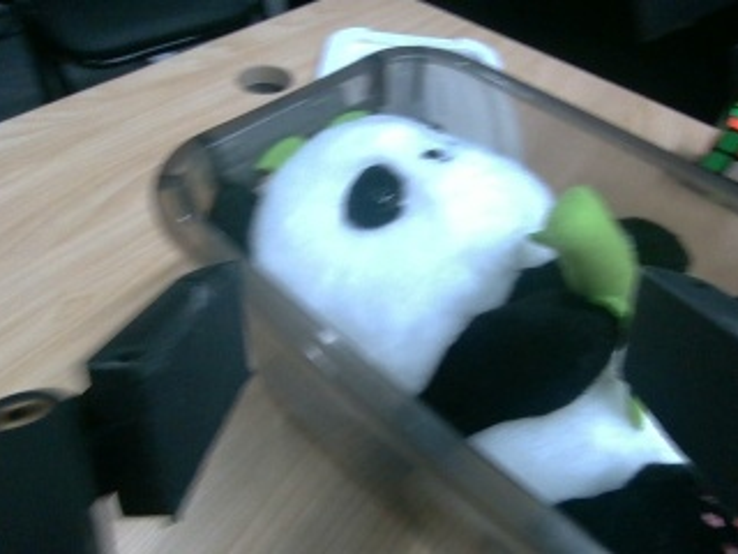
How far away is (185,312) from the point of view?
7.9cm

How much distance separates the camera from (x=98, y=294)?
0.959 feet

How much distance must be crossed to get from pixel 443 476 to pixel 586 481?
0.053m

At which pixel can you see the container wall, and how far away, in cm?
(363, 382), 12.9 cm

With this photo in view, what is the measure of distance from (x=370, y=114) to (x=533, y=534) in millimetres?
187

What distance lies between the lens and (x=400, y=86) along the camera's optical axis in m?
0.239

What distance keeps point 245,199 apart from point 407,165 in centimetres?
6.0

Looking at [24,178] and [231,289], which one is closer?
[231,289]

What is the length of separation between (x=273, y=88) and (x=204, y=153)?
291 mm

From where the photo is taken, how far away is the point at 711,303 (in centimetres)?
7.7

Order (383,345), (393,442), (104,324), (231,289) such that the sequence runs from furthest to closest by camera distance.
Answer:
(104,324)
(383,345)
(393,442)
(231,289)

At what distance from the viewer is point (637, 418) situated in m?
0.146

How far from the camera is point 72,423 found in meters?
0.064

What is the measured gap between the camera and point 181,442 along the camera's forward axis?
72mm

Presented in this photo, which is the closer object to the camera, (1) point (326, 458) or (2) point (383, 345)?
(2) point (383, 345)

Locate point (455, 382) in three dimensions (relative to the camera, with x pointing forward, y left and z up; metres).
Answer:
(0.156, -0.027, -0.033)

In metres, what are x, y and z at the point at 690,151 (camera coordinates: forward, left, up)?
(0.425, -0.282, 0.110)

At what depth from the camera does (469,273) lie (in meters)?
0.158
